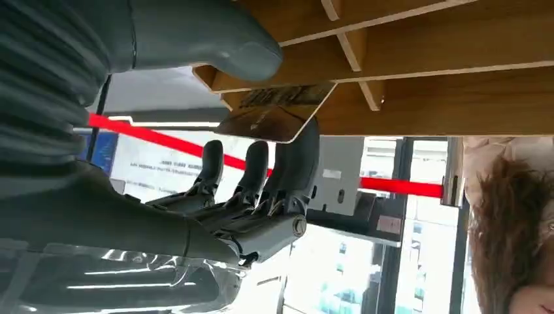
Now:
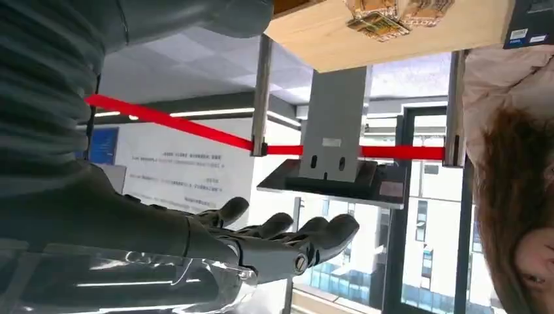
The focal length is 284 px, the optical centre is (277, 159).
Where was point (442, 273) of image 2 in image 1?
[435, 297]
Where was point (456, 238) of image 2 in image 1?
[451, 263]
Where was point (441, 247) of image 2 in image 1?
[436, 271]
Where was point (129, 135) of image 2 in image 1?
[128, 141]
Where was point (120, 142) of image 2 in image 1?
[119, 147]
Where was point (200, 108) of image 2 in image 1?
[202, 119]
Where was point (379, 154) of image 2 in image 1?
[379, 186]
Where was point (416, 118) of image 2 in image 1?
[416, 142]
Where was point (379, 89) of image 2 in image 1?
hidden
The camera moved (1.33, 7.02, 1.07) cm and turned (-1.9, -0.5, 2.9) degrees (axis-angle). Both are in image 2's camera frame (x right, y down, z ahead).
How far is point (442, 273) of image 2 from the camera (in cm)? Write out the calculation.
Same point in image 1: (435, 297)
Lens distortion: small
With the camera's turn undone = (435, 297) rotated by (1.9, 0.5, -2.9) degrees = (442, 278)
Shift in y = 278 − 273 = 5 px, too small to triangulate
Estimated depth ≈ 315.6 cm
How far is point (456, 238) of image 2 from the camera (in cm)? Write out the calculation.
Same point in image 1: (451, 263)
Lens distortion: small
With the camera's turn undone = (451, 263) rotated by (1.9, 0.5, -2.9) degrees = (457, 244)
Shift in y = 244 − 238 = 6 px, too small to triangulate
Estimated depth ≈ 314.1 cm
